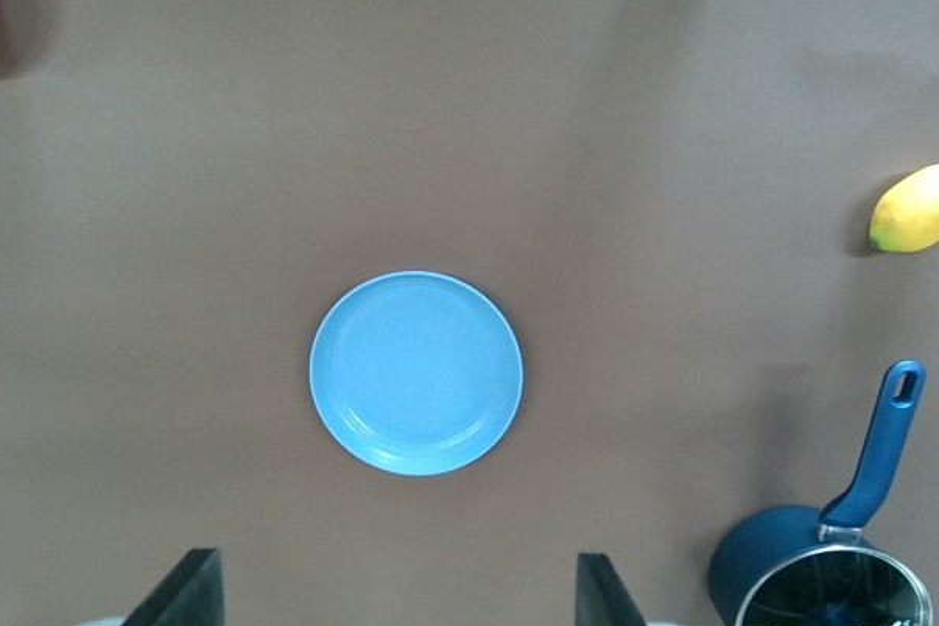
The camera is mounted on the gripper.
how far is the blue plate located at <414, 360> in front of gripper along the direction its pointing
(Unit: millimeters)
414 mm forward.

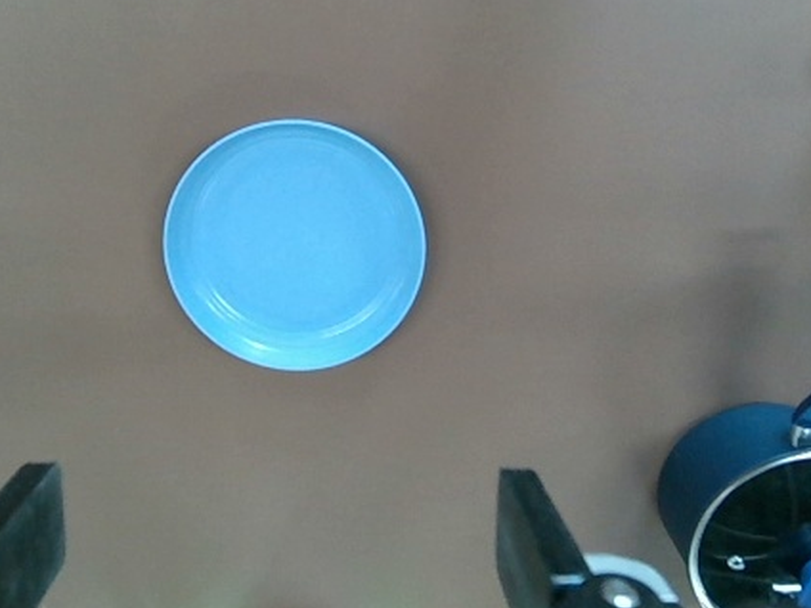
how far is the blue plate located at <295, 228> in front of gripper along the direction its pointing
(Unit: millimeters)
414 mm forward.

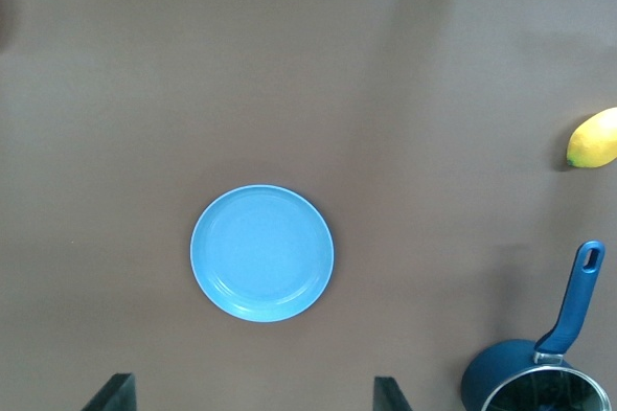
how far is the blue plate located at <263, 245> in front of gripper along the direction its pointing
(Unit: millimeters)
413 mm forward.

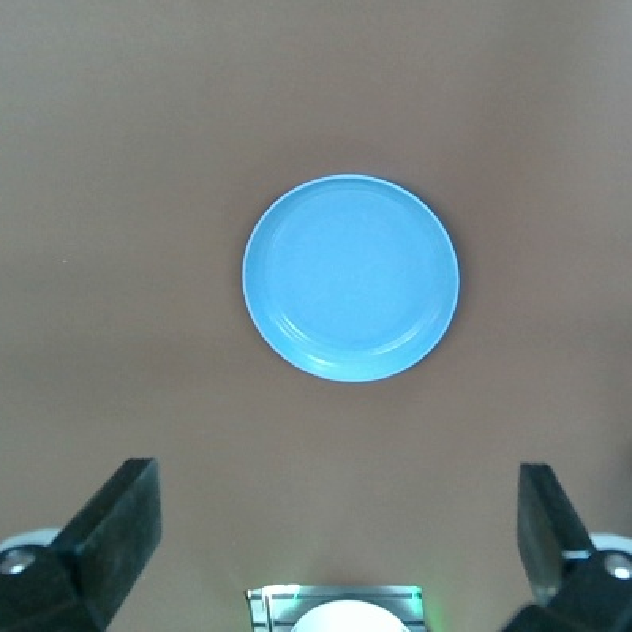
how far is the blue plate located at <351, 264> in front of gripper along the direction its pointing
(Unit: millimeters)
414 mm forward.

